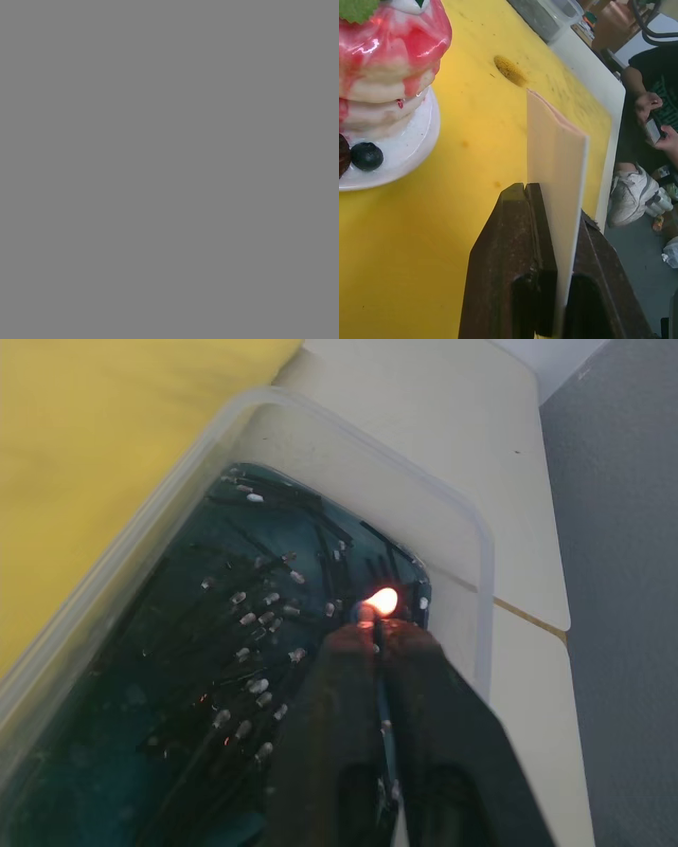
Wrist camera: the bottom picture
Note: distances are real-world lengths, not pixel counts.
What distance is there between pixel (414,567) and pixel (553,619)? Roughly is fine. Answer in a sentence.
It's about 156 mm.
What distance separates pixel (208,368) from the camera? Roughly is fine. Answer in a sentence.
It's about 252 mm away.
I'd like to know how much farther pixel (553,619) is than pixel (188,684) from where the camera is. Roughly is fine. Tell me briefly.
Something like 182 mm.
What's the depth of pixel (39,470) in this frame? Roughly is fine. Answer in a sentence.
That's 176 mm.
pixel (213,583) vs pixel (414,567), which is further away
Answer in a sentence.
Pixel (414,567) is further.
How far does pixel (389,551) sit from pixel (213,583)? Roughly is fine. Tell me briefly.
Somewhere around 111 mm.
